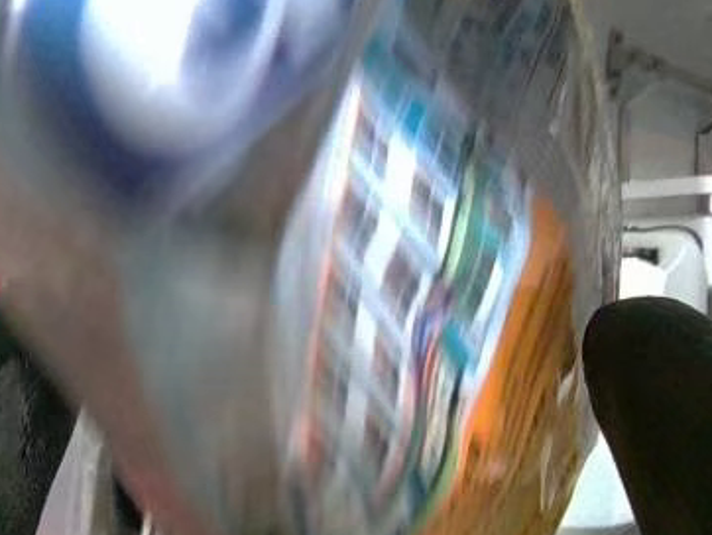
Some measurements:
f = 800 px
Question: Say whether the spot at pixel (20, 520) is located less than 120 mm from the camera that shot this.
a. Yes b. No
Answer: a

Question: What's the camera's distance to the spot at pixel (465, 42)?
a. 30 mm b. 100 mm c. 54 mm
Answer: b

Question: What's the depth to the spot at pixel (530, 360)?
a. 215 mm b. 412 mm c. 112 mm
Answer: c

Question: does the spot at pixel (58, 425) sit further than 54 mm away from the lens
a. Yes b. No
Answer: a

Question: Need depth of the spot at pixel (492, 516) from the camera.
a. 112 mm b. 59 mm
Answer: a

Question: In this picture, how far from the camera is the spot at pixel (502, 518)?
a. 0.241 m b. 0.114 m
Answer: b

